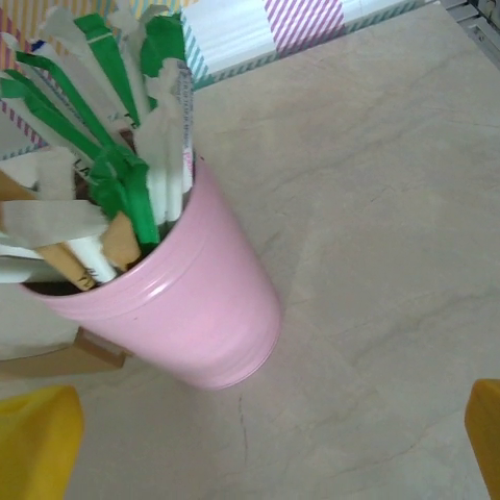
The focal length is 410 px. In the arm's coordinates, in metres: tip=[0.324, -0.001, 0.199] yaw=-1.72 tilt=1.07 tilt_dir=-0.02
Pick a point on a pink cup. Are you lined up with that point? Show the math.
Pink cup: pixel (195, 309)
Spot straight below the gripper: (351, 481)
Offset right in the image ≈ -0.060 m
Offset up in the image ≈ 0.071 m
Image right, in the arm's axes = (cos(yaw), sin(yaw)) = (cos(-1.72), sin(-1.72)) = (-0.149, -0.989)
Image up, in the arm's axes = (-sin(yaw), cos(yaw)) = (0.989, -0.149)
Move = offset right × image right + offset up × image up = -0.060 × (-0.149, -0.989) + 0.071 × (0.989, -0.149) = (0.079, 0.049) m
New position = tip + move = (0.324, -0.001) + (0.079, 0.049) = (0.403, 0.048) m
Distance to move = √(0.079² + 0.049²) = 0.093 m
Lined up (within 0.02 m)? 0.093 ≥ 0.02, so no
